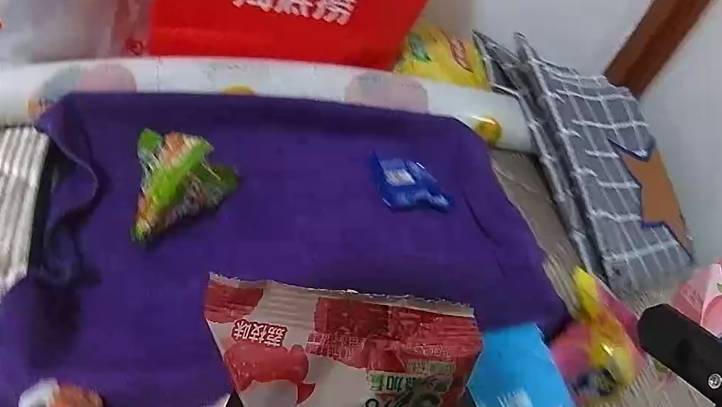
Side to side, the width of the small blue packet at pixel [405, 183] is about 5.2 cm.
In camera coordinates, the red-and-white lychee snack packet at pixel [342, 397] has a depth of 8.9 cm.
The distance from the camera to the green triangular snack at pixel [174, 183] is 23.3 cm.
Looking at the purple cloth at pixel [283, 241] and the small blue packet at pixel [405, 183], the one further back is the small blue packet.
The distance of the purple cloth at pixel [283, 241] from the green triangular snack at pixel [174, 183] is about 8.4 cm.
